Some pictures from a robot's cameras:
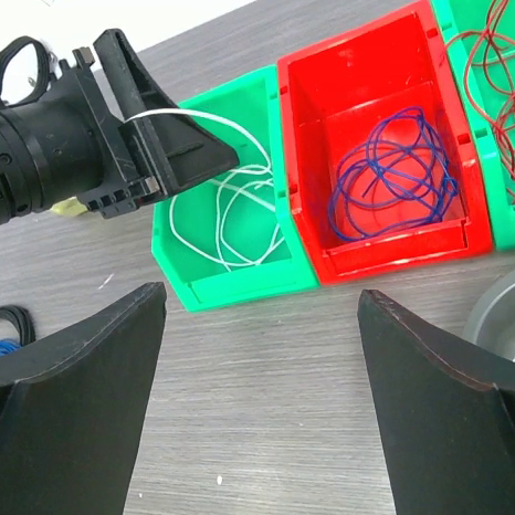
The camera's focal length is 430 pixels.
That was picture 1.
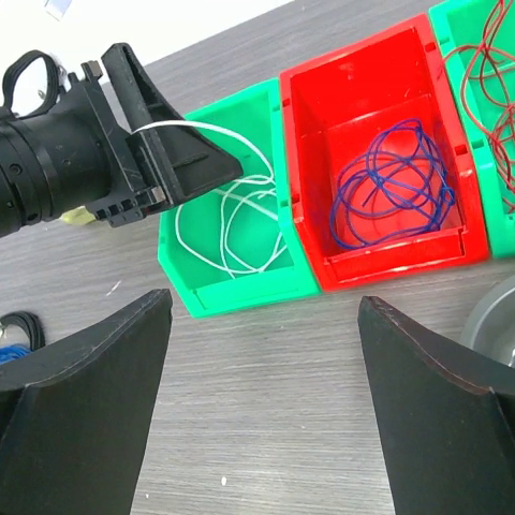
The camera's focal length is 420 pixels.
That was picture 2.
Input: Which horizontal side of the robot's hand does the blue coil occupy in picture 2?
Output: right
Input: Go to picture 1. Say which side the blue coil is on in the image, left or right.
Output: right
